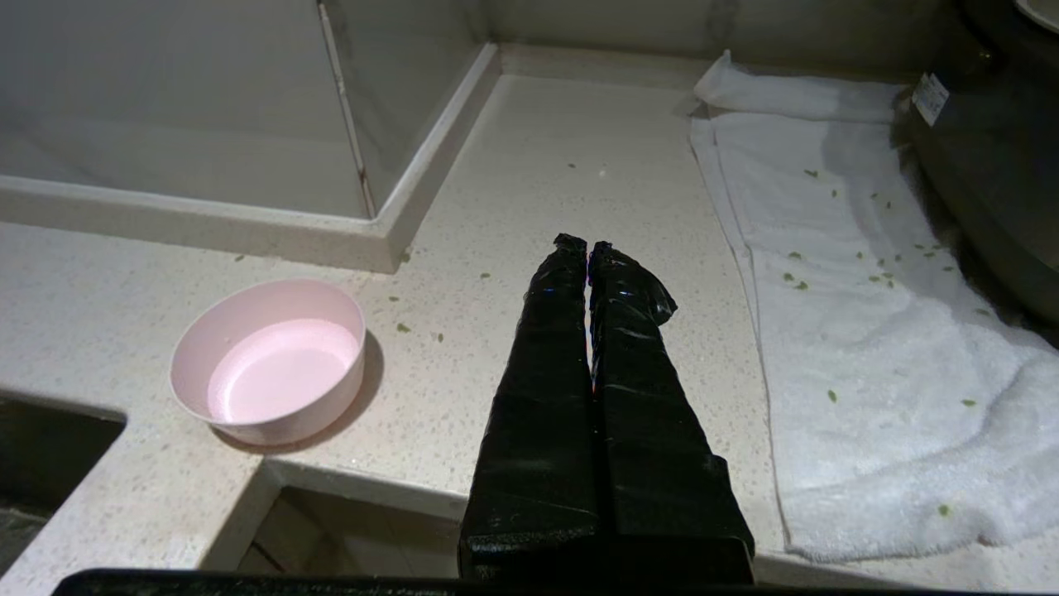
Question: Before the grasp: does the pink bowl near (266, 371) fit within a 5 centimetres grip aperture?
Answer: No

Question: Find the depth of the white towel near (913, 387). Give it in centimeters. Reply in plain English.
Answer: Its depth is about 36.8 centimetres.

